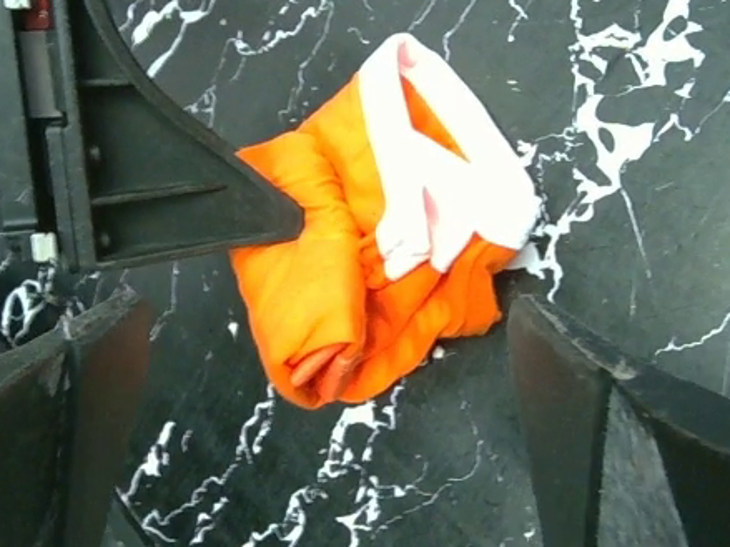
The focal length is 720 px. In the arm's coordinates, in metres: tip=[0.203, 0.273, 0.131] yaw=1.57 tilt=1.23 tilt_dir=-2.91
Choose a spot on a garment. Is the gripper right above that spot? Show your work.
Garment: pixel (399, 167)
Going straight down, the gripper lands at: (525, 358)
Offset right in the image ≈ -0.031 m
Offset up in the image ≈ 0.067 m
Image right, in the arm's axes = (cos(yaw), sin(yaw)) = (cos(1.57), sin(1.57)) = (0.001, 1.000)
Image up, in the arm's axes = (-sin(yaw), cos(yaw)) = (-1.000, 0.001)
Move = offset right × image right + offset up × image up = -0.031 × (0.001, 1.000) + 0.067 × (-1.000, 0.001) = (-0.067, -0.031) m
Target = tip + move = (0.203, 0.273) + (-0.067, -0.031) = (0.136, 0.242) m
Distance to move = √((-0.067)² + (-0.031)²) = 0.074 m
Lined up (within 0.02 m)? 0.074 ≥ 0.02, so no
